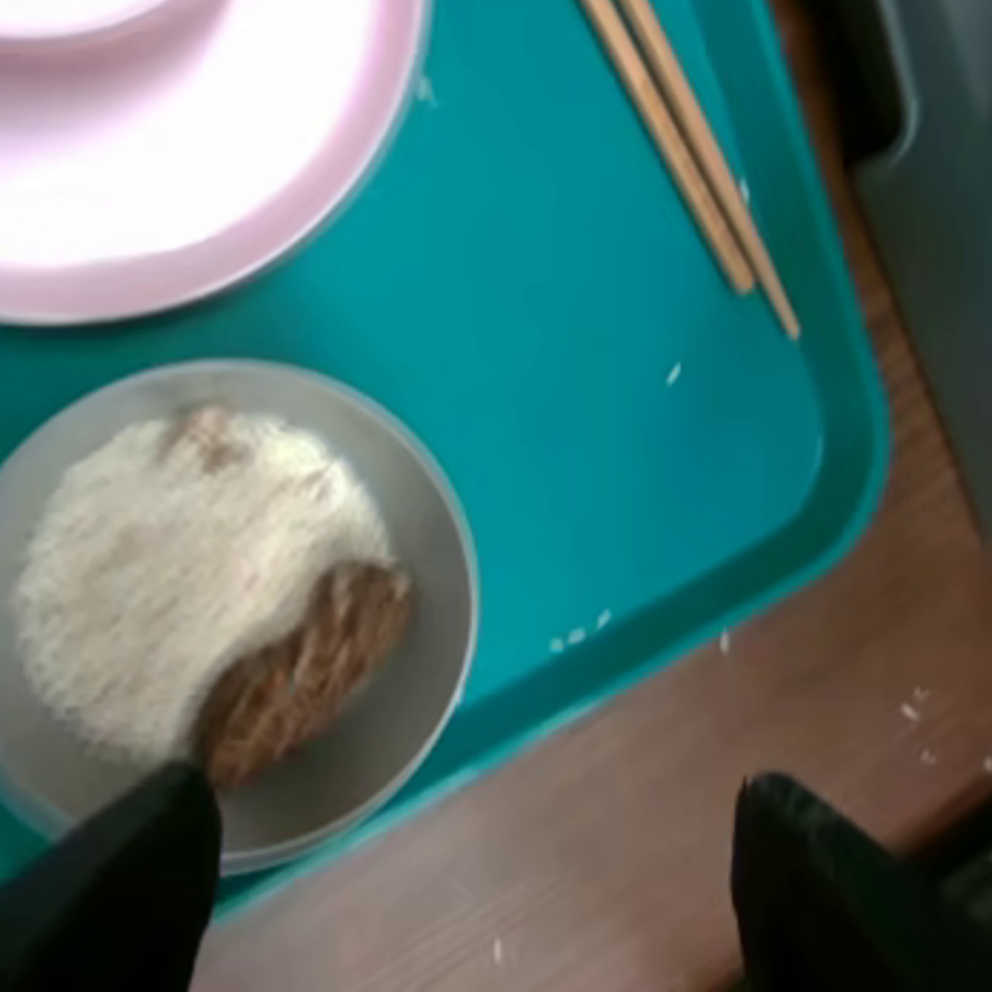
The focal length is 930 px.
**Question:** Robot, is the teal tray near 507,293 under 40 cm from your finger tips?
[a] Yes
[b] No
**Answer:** a

